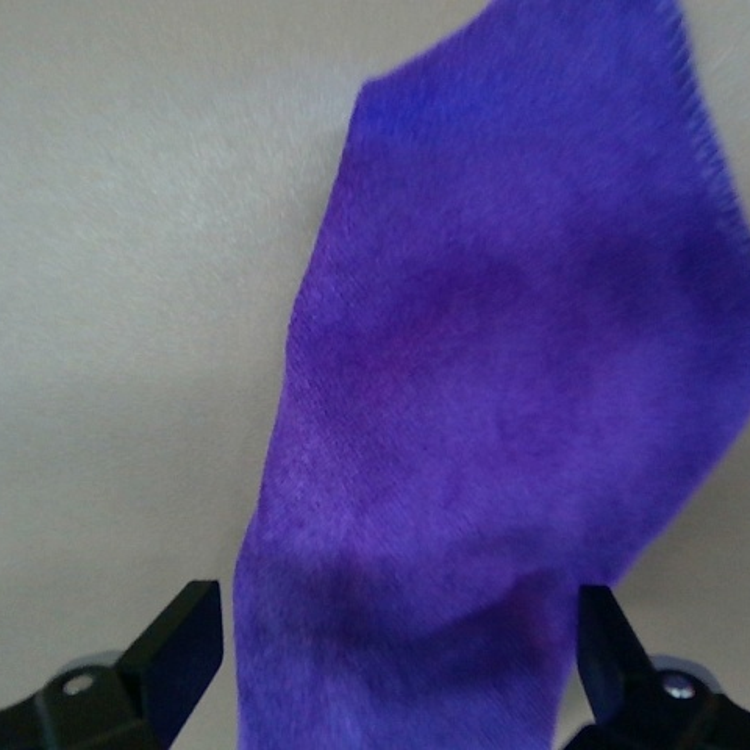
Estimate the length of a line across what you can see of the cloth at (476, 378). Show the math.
Real size ≈ 11.8 cm
Endpoints: (288, 337), (735, 436)
Apparent size = √((735 − 288)² + (436 − 337)²) = 458 px
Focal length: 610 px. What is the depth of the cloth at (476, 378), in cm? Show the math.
Depth = focal length × real size / apparent size = 610 × 11.8 / 458 = 15.7 cm
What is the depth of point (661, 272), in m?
0.150
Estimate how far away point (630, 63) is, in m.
0.139
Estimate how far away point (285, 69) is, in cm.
15.0
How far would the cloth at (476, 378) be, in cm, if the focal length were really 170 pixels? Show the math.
Depth = focal length × real size / apparent size = 170 × 11.8 / 458 = 4.4 cm
